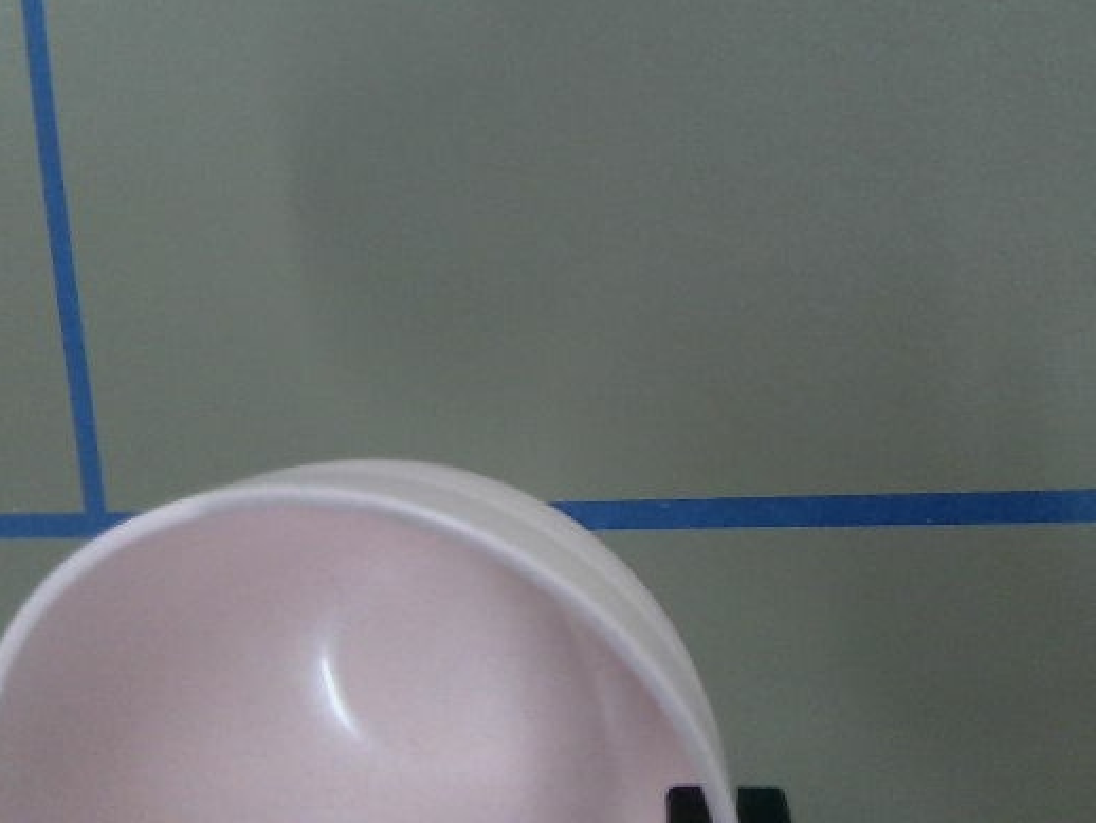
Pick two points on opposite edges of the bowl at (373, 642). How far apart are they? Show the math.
True size ≈ 12.0 cm
Opposite edges: (1, 642), (680, 642)
Apparent size = 680 - 1 = 679 px
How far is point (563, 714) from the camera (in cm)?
20.4
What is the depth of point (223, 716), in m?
0.194
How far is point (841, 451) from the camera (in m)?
0.308
